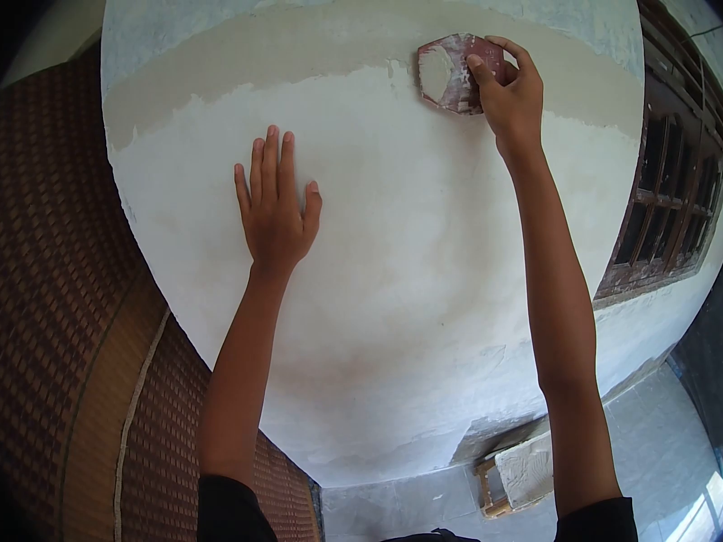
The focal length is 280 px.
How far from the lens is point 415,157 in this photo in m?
0.32

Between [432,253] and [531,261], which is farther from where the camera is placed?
[432,253]

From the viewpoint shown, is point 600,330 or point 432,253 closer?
point 432,253

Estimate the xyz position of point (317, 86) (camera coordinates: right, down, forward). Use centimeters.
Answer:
(-5.2, -20.6, 25.8)

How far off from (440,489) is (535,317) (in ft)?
4.73

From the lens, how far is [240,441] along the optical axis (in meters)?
0.24

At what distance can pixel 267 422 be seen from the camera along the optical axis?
68.2 cm

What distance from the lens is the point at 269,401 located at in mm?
606

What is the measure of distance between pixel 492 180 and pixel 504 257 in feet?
0.46

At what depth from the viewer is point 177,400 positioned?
1.591 ft

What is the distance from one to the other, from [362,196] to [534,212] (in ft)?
0.67

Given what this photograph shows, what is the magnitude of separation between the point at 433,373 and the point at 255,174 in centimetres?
53.1

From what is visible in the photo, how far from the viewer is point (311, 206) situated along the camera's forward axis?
0.32 meters

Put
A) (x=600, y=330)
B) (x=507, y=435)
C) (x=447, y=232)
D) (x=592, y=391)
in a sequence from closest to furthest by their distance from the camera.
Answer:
(x=592, y=391), (x=447, y=232), (x=600, y=330), (x=507, y=435)

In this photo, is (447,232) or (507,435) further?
(507,435)

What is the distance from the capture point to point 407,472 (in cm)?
113.4

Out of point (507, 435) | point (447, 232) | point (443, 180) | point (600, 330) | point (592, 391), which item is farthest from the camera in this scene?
point (507, 435)

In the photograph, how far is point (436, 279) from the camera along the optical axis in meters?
0.43

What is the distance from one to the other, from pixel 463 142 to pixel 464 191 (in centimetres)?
6.8

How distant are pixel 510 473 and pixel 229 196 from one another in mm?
1288

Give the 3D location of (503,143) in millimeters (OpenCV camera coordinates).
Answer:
(135, -125, 221)

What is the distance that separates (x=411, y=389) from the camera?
61.1cm

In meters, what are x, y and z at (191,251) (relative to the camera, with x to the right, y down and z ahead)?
(-0.246, -0.030, 0.348)
